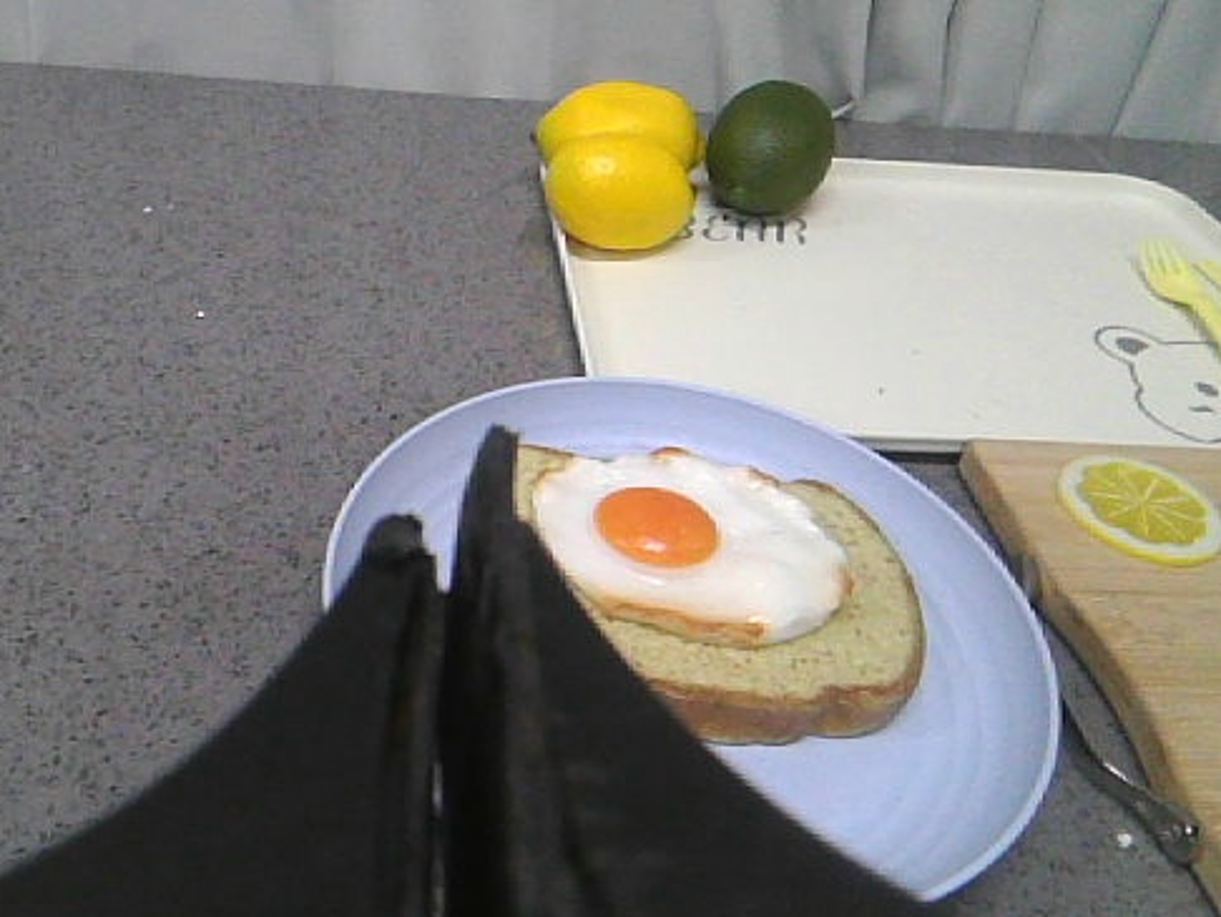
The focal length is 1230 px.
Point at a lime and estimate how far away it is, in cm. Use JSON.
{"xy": [770, 149], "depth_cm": 64.1}
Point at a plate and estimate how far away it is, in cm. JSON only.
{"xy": [925, 797], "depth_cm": 36.0}
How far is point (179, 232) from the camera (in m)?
0.617
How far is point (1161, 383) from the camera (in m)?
0.566
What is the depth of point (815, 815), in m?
0.357
